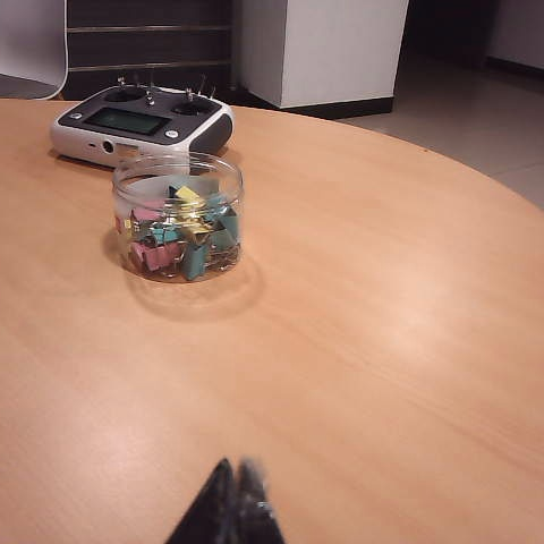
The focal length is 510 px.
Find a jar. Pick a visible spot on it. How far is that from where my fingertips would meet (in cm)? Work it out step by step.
Where the fingertips would meet: at (230, 471), depth: about 9.6 cm
Jar: at (177, 201), depth: about 36.5 cm
Forward = object depth - fingertip depth = 36.5 - 9.6 = 26.9 cm
Right of the fingertips: about -6.3 cm
Down from the fingertips: about -8.6 cm
Straight-line distance = sqrt(forward^2 + right^2 + down^2) = sqrt(26.9^2 + (-6.3)^2 + (-8.6)^2) = 28.9 cm
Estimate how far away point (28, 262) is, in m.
0.395
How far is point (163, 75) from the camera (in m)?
3.336
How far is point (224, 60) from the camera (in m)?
3.499
